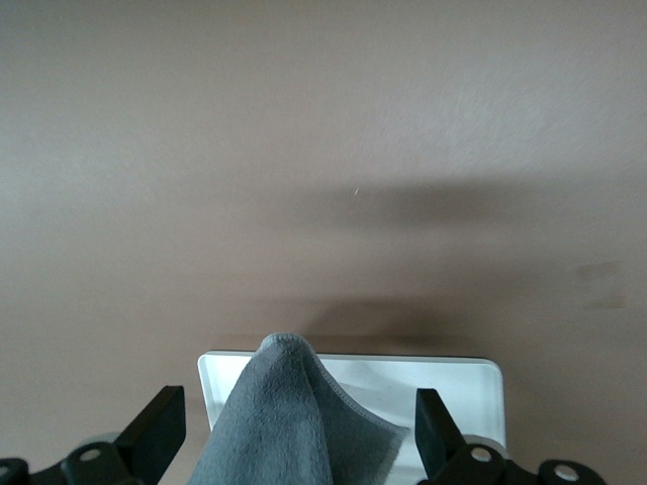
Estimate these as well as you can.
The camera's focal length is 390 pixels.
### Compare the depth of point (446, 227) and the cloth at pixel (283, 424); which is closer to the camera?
the cloth at pixel (283, 424)

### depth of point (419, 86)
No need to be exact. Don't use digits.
two hundred forty-nine millimetres

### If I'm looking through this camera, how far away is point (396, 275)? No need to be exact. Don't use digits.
two hundred seventy-eight millimetres

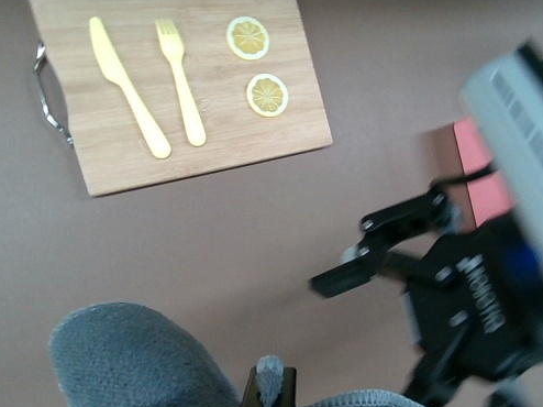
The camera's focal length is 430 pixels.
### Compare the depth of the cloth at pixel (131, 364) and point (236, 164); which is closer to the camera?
the cloth at pixel (131, 364)

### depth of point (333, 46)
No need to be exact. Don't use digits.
six hundred eighty-five millimetres

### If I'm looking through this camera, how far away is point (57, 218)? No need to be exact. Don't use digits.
four hundred ninety-nine millimetres

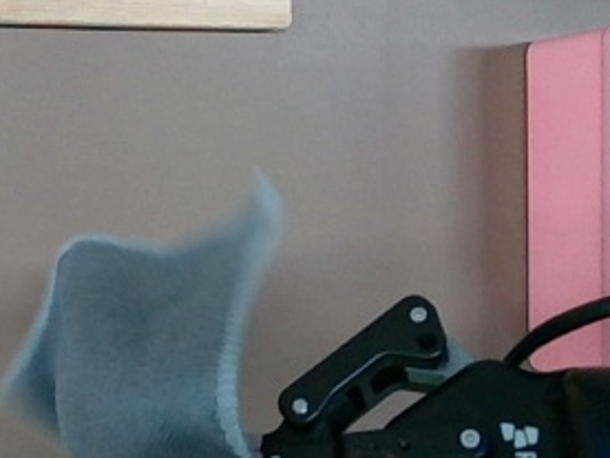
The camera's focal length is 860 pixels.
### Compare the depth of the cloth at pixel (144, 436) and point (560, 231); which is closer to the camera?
the cloth at pixel (144, 436)

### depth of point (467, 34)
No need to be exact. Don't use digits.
seven hundred seventy-seven millimetres

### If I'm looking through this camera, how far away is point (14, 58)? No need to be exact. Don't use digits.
five hundred forty millimetres

